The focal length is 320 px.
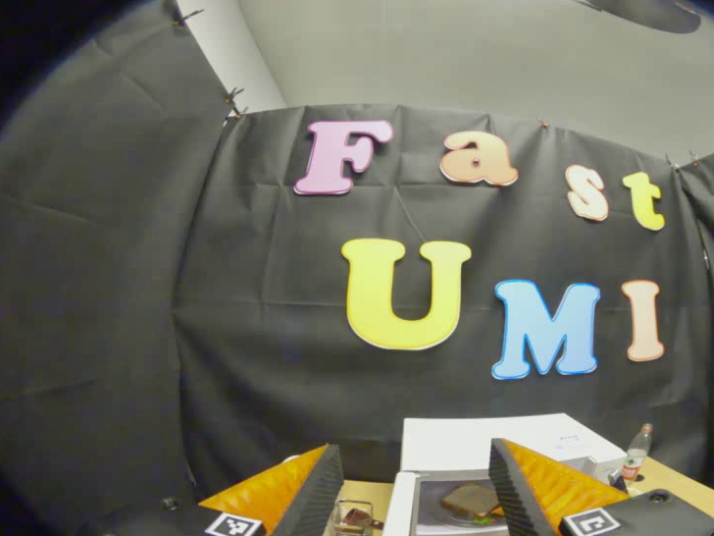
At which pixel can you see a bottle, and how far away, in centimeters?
(636, 452), 42.2 centimeters

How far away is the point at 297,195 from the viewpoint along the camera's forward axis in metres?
0.949

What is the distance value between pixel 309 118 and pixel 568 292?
1134mm

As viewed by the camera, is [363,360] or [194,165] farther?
[194,165]

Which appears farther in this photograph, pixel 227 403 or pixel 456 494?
pixel 227 403

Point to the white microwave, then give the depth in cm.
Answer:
[466, 443], 49.5 cm

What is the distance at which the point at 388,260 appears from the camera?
860 mm

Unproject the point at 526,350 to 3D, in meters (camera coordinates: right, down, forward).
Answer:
(0.473, 0.259, 0.759)

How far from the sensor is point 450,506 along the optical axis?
0.496 m

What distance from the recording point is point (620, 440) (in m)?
0.590

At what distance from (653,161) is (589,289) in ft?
2.879

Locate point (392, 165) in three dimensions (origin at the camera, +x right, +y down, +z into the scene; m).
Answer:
(0.104, -0.381, 0.969)

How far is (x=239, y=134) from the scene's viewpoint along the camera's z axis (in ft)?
3.373

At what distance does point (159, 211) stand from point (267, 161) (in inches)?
16.18

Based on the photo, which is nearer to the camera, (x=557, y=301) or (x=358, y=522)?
(x=358, y=522)

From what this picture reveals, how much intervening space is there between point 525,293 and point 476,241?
0.742ft

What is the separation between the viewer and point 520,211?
873 mm

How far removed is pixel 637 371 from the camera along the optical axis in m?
0.659

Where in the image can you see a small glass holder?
[352,525]

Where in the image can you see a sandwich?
[473, 502]

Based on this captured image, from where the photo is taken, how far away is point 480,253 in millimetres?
859
